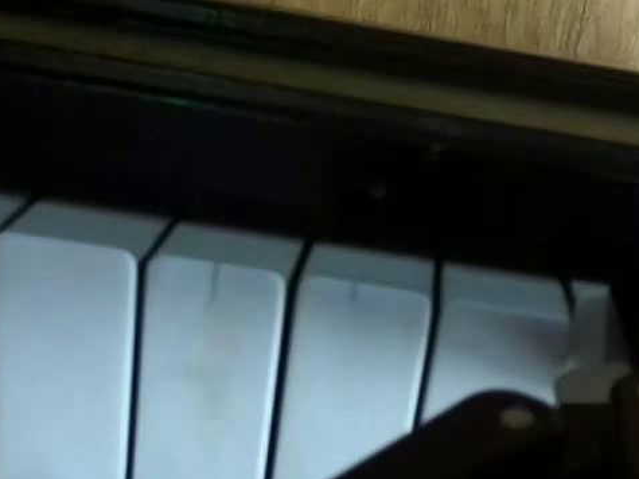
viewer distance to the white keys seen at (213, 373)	0.168 m
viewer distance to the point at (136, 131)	0.173 m
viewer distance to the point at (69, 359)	0.169 m
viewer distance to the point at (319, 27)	0.218 m
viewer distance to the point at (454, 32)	0.924 m
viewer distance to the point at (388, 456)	0.112 m
